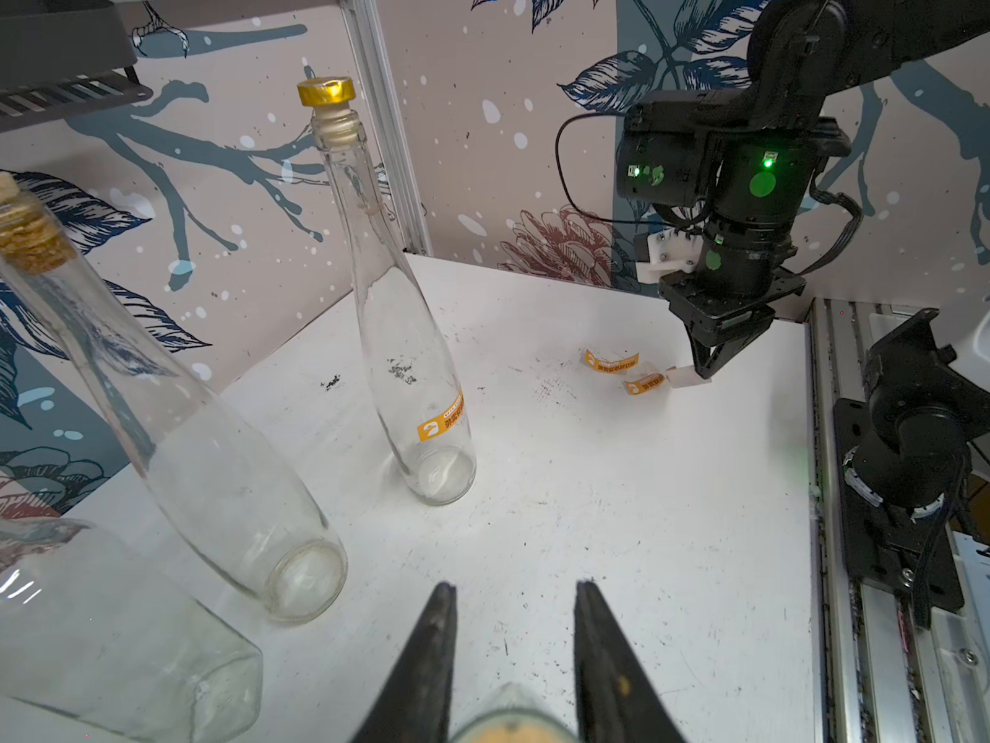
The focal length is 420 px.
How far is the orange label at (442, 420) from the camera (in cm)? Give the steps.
Physical span ≈ 4.6 cm
Edge pixels: (420, 439), (463, 404)
Apparent span = √((463 - 420)² + (439 - 404)²) = 55 px
Distance from the camera = focal length × physical span / apparent span = 420 × 4.6 / 55 = 35.1 cm
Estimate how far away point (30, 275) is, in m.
0.181
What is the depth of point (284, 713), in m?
0.306
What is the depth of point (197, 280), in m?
0.564
